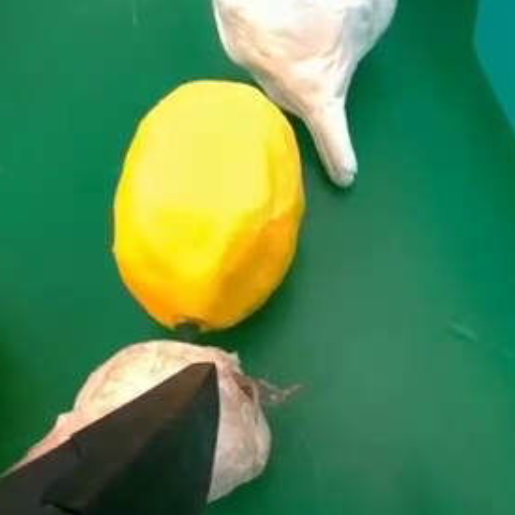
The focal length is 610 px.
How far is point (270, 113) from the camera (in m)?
0.16
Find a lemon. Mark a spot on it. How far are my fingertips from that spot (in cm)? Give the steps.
Where the fingertips would meet: at (369, 395), depth ≈ 10.9 cm
Lemon: at (210, 188), depth ≈ 15.0 cm
Forward = object depth - fingertip depth = 15.0 - 10.9 = 4.1 cm
Right of the fingertips ≈ -3.5 cm
Down from the fingertips ≈ -4.4 cm
Total distance = √(forward² + right² + down²) = √(4.1² + (-3.5)² + (-4.4)²) = 7.0 cm
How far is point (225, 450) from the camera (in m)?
0.14
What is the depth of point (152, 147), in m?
0.15
